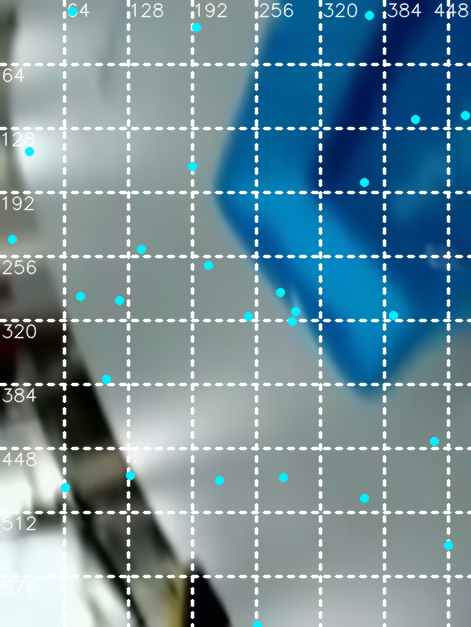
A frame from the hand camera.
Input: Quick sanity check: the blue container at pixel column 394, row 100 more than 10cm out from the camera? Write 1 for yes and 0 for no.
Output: 1
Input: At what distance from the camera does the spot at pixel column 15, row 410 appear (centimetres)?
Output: 175.5
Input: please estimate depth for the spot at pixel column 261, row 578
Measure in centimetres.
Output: 46.4
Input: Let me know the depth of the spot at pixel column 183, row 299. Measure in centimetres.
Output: 43.2
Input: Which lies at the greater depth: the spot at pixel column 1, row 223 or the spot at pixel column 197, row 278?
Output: spot at pixel column 1, row 223
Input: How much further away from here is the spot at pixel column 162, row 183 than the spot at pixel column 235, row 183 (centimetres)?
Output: 18.3
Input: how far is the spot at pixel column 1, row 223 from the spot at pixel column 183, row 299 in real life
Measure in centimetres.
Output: 337.1
